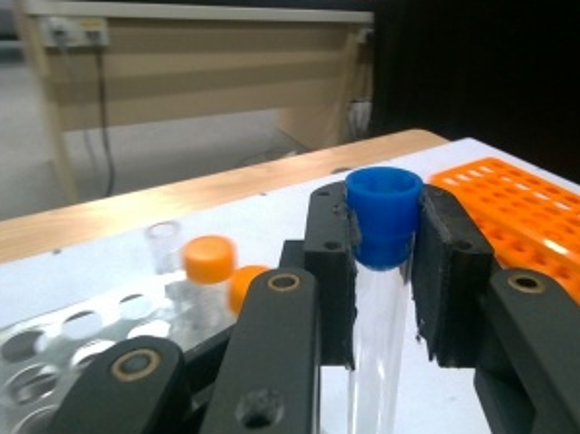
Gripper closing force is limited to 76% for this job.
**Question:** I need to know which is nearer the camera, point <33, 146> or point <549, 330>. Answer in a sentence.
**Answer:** The closer one is point <549, 330>.

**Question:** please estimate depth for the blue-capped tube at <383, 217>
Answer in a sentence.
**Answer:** I'd say 9.6 cm.

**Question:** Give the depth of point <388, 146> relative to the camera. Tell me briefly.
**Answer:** Maybe 66.9 cm.

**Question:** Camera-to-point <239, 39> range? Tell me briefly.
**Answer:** Roughly 157.6 cm from the viewpoint.

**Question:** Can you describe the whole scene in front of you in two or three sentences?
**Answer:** My gripper is holding a clear tube with a blue top above a white surface with a wooden edge. A metal rack with round holes and tubes with orange caps are on the left, and an orange plastic rack is on the right. Behind the table there is a beige desk or panel with a cable hanging down.

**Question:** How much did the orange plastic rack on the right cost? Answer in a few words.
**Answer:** I can't tell from the photo.

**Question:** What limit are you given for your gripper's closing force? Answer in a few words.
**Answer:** 76% closing force.

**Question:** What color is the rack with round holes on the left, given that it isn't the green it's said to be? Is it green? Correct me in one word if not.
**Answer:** Silver

